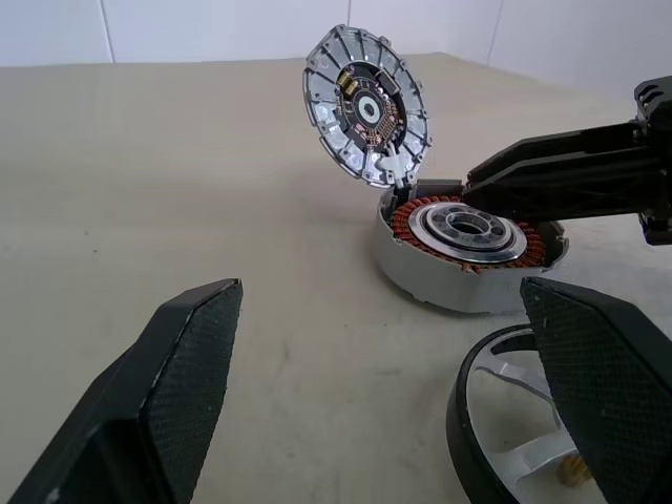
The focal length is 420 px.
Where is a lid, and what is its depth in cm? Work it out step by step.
Position in the image: (364, 107)
Endpoints: (350, 27), (381, 186)
Apparent size = √((381 - 350)² + (186 - 27)²) = 162 px
Real size ≈ 8.9 cm
Distance = focal length · real size / apparent size = 420 · 8.9 / 162 = 23.1 cm
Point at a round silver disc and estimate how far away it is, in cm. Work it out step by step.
Position in the image: (460, 231)
Endpoints: (412, 213), (522, 254)
Apparent size = √((522 - 412)² + (254 - 213)²) = 117 px
Real size ≈ 5.7 cm
Distance = focal length · real size / apparent size = 420 · 5.7 / 117 = 20.5 cm
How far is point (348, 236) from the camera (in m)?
0.237
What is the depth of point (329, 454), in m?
0.131
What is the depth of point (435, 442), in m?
0.137
